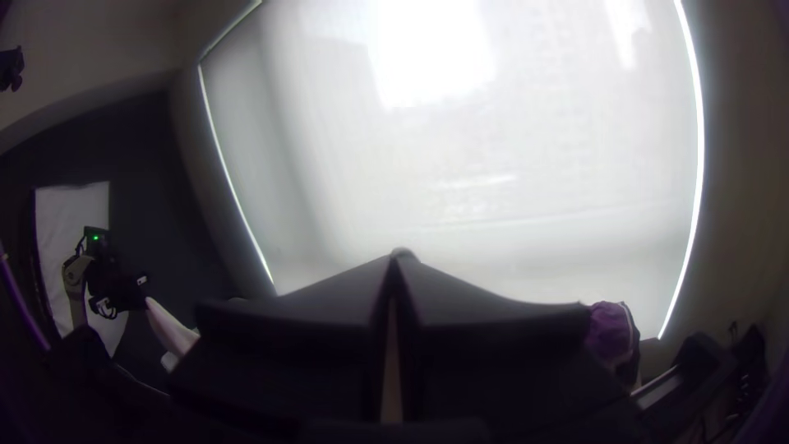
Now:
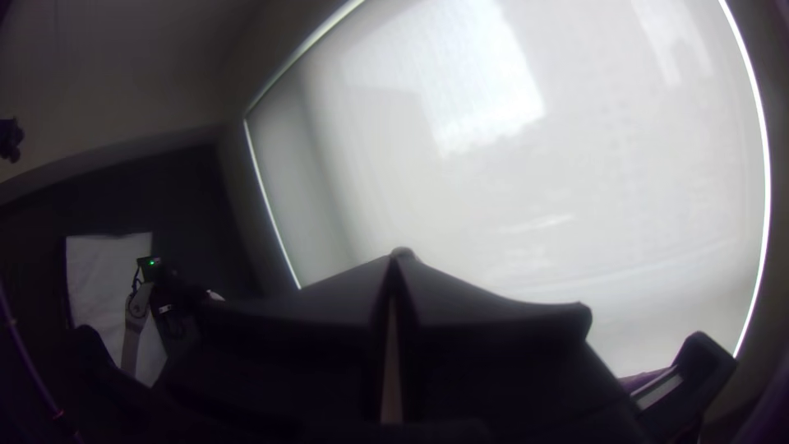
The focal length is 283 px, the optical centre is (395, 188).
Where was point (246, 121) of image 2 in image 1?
[200, 67]
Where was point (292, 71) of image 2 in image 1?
[252, 16]
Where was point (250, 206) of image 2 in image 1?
[200, 151]
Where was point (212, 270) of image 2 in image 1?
[163, 219]
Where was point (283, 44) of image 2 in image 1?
out of view
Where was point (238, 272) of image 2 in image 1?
[188, 220]
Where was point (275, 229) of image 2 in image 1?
[225, 172]
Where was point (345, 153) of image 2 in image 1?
[299, 94]
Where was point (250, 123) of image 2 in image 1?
[204, 70]
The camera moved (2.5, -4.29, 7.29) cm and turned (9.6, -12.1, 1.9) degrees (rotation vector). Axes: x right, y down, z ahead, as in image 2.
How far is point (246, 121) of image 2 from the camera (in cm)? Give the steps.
In image 1: (200, 67)
Lens distortion: too large to triangulate
Estimated depth ≈ 129.6 cm
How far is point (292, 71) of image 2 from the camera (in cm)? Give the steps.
In image 1: (252, 16)
Lens distortion: too large to triangulate
Estimated depth ≈ 100.6 cm
